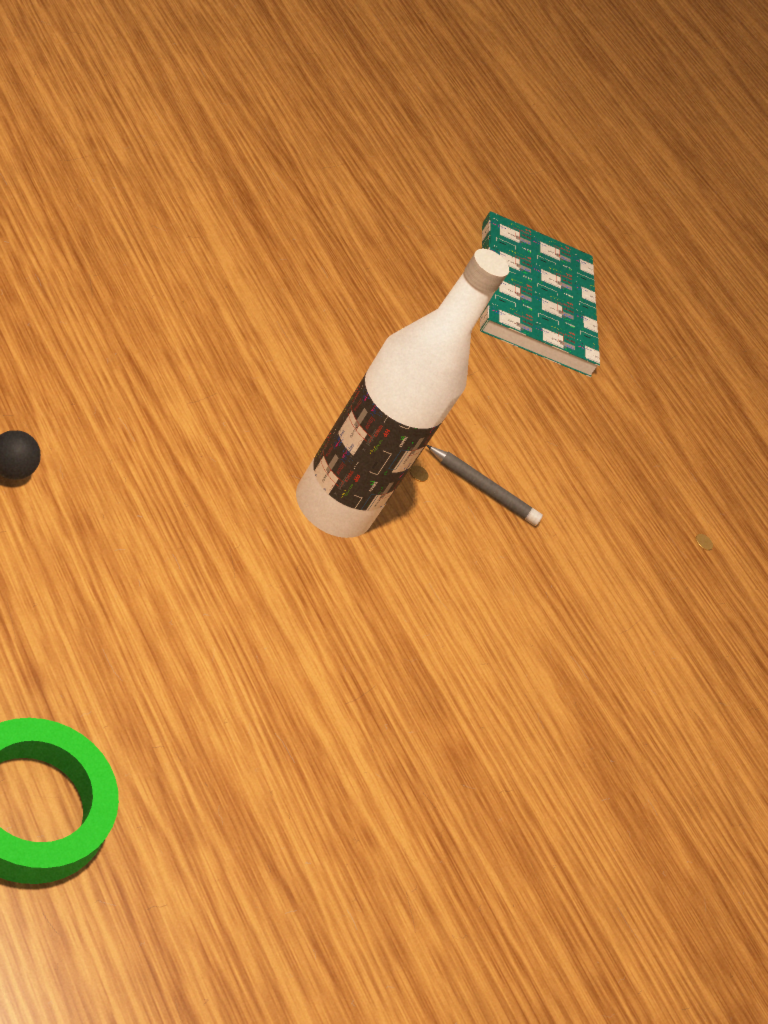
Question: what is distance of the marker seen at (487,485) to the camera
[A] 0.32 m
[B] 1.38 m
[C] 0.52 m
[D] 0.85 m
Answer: B

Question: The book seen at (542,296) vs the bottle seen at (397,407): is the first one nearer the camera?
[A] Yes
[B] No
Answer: B

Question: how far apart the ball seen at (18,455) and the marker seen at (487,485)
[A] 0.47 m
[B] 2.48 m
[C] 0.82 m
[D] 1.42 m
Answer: A

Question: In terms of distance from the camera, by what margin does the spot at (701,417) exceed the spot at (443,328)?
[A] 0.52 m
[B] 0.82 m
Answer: A

